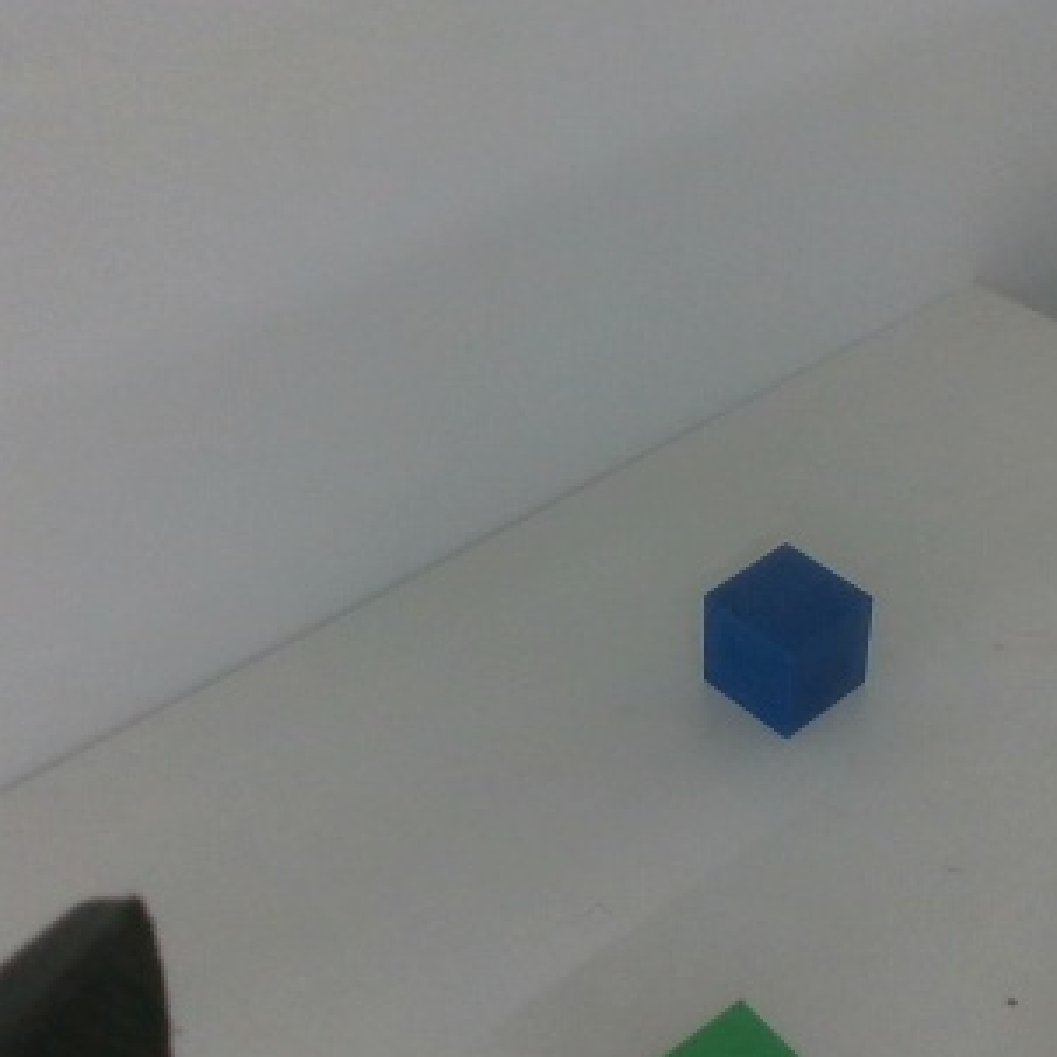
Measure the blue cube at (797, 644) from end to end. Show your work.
Actual size ≈ 7.5 cm
Opposite edges: (718, 586), (853, 686)
Size in the image = √((853 − 718)² + (686 − 586)²) = 168 px
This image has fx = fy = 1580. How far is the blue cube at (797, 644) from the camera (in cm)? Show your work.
Depth = focal length × actual size / size in the image = 1580 × 7.5 / 168 = 70.5 cm
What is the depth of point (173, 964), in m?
0.621
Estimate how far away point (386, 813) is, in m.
0.671
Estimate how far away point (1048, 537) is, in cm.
77.2
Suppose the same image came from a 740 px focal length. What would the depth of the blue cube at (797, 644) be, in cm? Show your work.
Depth = focal length × actual size / size in the image = 740 × 7.5 / 168 = 33.0 cm
